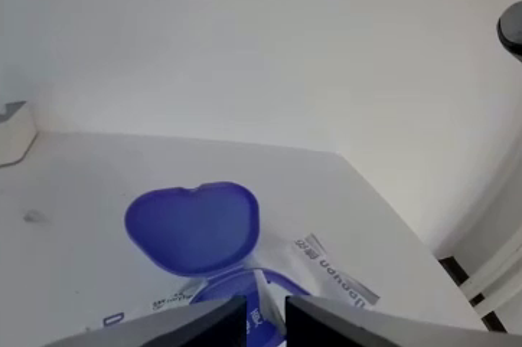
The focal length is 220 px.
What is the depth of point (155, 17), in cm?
26.5
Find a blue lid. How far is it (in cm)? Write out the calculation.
Position in the image: (198, 232)
Edge pixels: (131, 239), (259, 223)
Span in pixels = √((259 - 131)² + (239 - 223)²) = 129 px
Physical span ≈ 9.9 cm
Depth = focal length × physical span / span in pixels = 220 × 9.9 / 129 = 16.9 cm
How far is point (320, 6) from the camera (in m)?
0.298
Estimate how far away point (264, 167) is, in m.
0.363
